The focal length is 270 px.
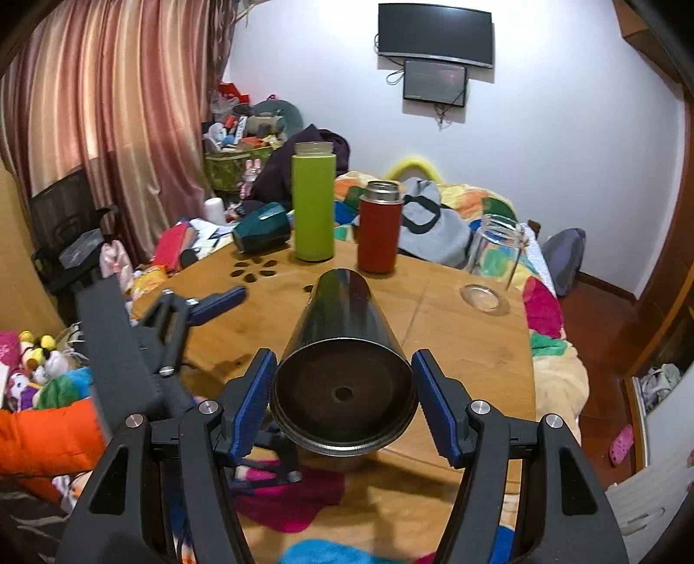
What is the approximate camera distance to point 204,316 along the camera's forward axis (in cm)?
19.5

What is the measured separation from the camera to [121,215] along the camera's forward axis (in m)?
1.296

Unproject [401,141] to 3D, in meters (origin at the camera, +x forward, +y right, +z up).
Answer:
(1.591, 0.413, 0.990)

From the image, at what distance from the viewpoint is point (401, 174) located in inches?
67.97

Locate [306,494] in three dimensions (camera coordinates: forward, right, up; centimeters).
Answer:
(18.1, -3.0, -18.0)

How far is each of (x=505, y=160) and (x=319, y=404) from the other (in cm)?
185.4

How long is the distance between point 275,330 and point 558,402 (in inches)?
17.04

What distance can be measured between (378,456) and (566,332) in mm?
1520

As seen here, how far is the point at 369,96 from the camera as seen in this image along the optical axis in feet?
4.849

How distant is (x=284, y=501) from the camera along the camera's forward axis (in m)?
0.170

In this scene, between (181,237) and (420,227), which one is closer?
(420,227)

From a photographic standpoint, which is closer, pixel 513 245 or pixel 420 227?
pixel 513 245

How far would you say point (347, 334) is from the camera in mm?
106

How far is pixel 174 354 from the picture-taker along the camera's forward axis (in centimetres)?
15.5

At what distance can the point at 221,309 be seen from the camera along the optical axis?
20.5 centimetres

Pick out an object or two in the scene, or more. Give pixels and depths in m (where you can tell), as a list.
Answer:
- red flask (380,230): 0.356 m
- dark teal cup (263,232): 0.414 m
- glass lid (482,297)
- clear glass jar (499,247)
- green bottle (313,204): 0.368 m
- tall black metal cup (343,347): 0.106 m

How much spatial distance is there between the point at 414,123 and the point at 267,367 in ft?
6.064

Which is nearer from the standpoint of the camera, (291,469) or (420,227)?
(291,469)
